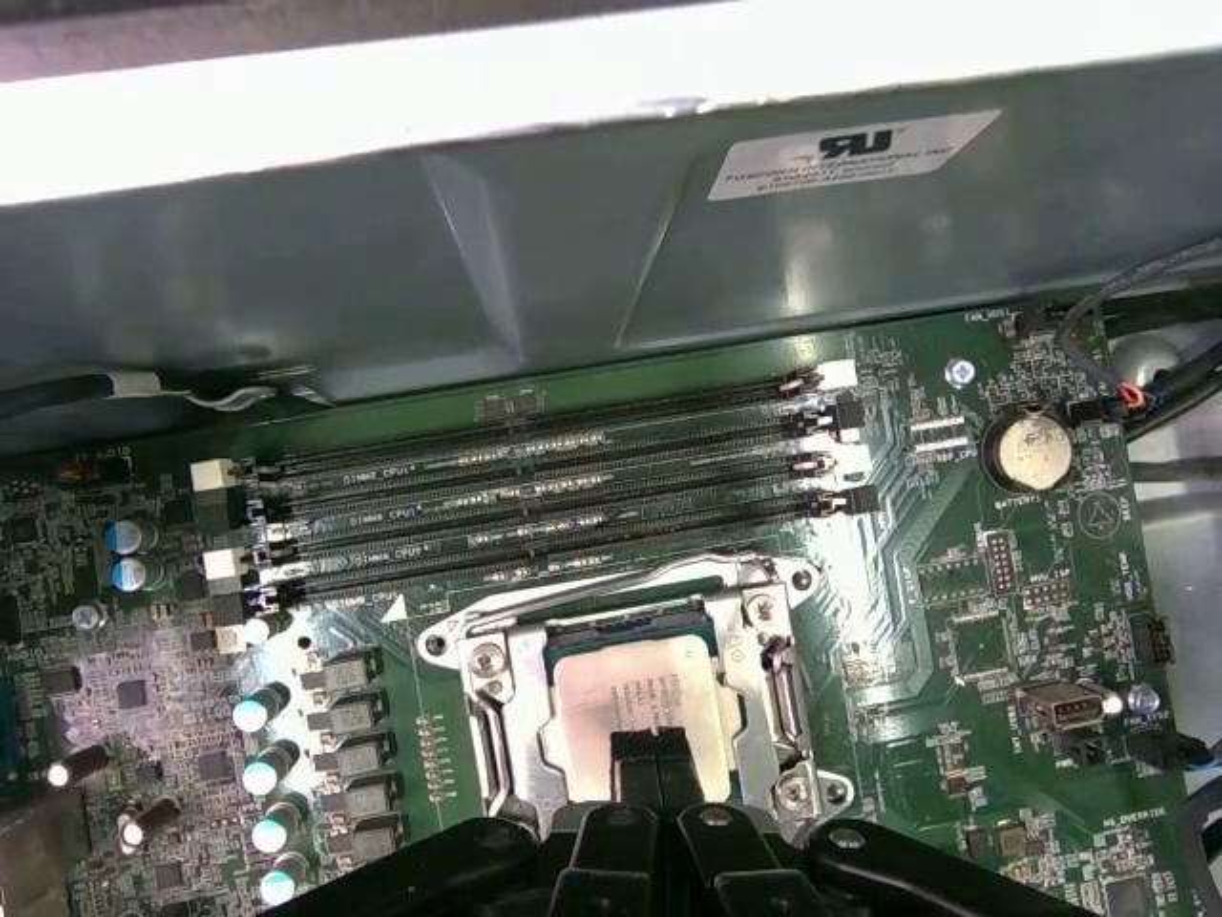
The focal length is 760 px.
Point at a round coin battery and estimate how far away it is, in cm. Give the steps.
Pixel: (1032, 453)
Opposite edges: (980, 448), (1074, 448)
Size in the image = 1074 − 980 = 94 px
True size ≈ 2.4 cm
Distance from the camera = focal length × true size / size in the image = 760 × 2.4 / 94 = 19.4 cm
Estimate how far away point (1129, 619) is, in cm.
20.3
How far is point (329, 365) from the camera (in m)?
0.16
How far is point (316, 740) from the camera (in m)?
0.19
